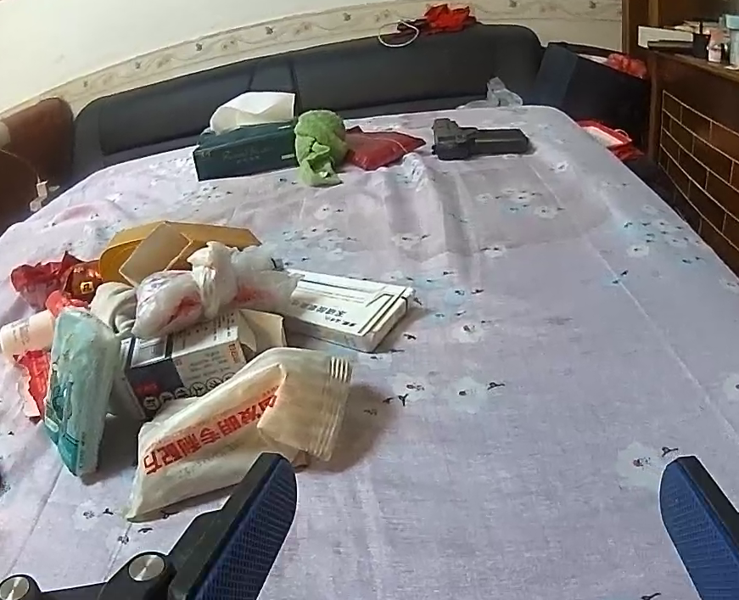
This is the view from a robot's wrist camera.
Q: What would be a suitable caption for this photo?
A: Assorted packages and household items lie on a floral bedsheet in front of a robot gripper.
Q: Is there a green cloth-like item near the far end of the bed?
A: Yes, there is.
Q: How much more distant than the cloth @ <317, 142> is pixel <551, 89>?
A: The gap is 0.742 metres.
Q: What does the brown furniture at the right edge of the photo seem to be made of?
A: Wood
